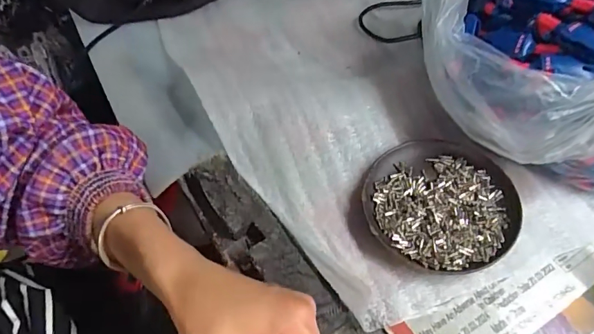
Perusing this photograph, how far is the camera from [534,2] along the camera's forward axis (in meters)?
0.33

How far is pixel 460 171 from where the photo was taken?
36.1 cm

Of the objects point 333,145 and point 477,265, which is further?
point 333,145

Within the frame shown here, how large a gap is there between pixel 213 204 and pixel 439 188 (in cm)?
18.7

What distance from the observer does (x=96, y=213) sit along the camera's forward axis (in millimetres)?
296

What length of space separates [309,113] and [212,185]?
0.11 m

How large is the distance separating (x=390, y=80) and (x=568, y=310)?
0.799ft

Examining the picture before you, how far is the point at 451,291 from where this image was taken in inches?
12.38

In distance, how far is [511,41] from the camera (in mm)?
341

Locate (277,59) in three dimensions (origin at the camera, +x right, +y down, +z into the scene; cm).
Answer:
(-2.0, -11.5, 46.4)

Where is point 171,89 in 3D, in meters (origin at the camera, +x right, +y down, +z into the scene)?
(-0.130, -0.081, 0.448)

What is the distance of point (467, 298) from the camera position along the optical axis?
311 millimetres

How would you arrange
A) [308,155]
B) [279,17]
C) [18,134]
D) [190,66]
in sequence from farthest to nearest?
[279,17] → [190,66] → [308,155] → [18,134]

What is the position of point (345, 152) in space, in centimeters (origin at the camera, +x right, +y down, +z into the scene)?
(4.3, -1.3, 38.1)

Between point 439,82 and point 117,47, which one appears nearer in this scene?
point 439,82

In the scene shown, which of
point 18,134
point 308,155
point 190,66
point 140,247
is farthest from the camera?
point 190,66

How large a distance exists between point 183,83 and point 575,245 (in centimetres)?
37.5

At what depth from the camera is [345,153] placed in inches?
14.99

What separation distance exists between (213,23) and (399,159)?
29.0 centimetres

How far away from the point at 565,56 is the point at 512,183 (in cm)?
10.1

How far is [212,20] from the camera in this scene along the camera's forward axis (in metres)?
0.52

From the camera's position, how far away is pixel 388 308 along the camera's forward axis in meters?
0.31

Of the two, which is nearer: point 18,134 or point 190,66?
point 18,134
